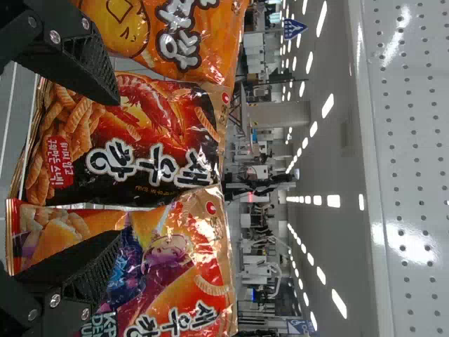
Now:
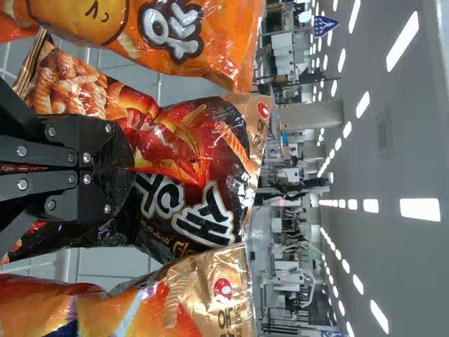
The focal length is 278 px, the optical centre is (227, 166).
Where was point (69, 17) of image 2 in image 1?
[108, 37]
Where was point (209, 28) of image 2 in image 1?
[205, 48]
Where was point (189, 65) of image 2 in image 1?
[190, 74]
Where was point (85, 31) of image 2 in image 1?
[119, 48]
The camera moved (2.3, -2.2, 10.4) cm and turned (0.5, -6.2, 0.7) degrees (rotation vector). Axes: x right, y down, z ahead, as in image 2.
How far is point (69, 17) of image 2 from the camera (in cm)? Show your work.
In image 1: (108, 37)
Lens distortion: small
With the camera's turn undone = (108, 37) rotated by (-0.5, 6.2, -0.7) degrees = (141, 46)
Disparity in x = 141 - 69 = 72 px
Pixels from centre = 141 - 227 = -86 px
Depth = (focal length · move right - pixels from centre · move ahead) / disparity = (278 · 2.3 - (-86) · 10.4) / 72 = (639.4 - (-894.4)) / 72 = 1533.8 / 72 = 21.3 cm
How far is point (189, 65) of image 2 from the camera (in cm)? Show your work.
In image 1: (190, 74)
Lens distortion: small
With the camera's turn undone = (190, 74) rotated by (-0.5, 6.2, -0.7) degrees = (219, 78)
Disparity in x = 219 - 189 = 30 px
Pixels from centre = 219 - 227 = -8 px
Depth = (focal length · move right - pixels from centre · move ahead) / disparity = (278 · 2.3 - (-8) · 10.4) / 30 = (639.4 - (-83.2)) / 30 = 722.6 / 30 = 24.1 cm
